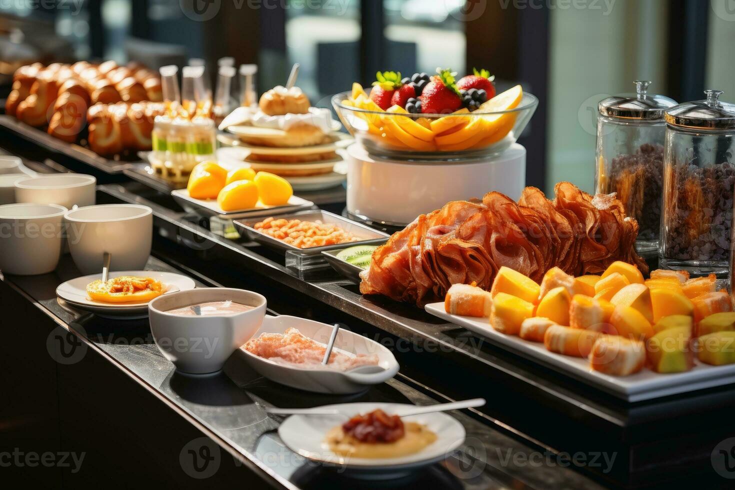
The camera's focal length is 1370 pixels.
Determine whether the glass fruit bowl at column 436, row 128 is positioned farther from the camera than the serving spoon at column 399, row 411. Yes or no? Yes.
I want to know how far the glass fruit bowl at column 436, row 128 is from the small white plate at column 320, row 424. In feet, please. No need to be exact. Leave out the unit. 2
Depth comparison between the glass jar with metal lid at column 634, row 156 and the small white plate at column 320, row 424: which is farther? glass jar with metal lid
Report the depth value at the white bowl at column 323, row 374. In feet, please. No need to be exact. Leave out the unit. 4
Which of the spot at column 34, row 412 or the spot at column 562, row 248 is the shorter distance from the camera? spot at column 562, row 248
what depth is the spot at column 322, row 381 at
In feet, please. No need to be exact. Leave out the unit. 4
